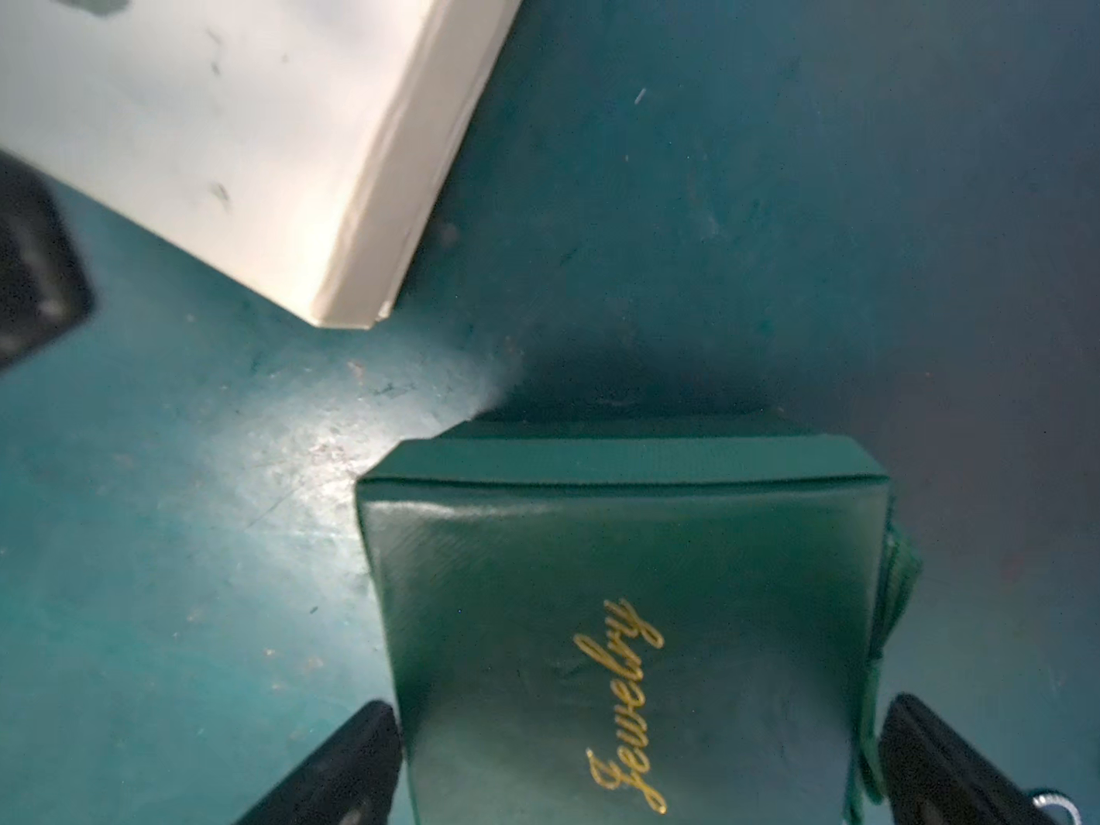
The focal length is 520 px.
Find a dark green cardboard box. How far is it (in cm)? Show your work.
Position in the image: (630, 592)
Opposite edges: (390, 656), (878, 646)
Apparent size = √((878 - 390)² + (656 - 646)²) = 488 px
Actual size ≈ 7.8 cm
Depth = focal length · actual size / apparent size = 520 · 7.8 / 488 = 8.3 cm
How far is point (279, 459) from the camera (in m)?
0.13
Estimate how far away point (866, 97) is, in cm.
12.3
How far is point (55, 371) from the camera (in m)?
0.13
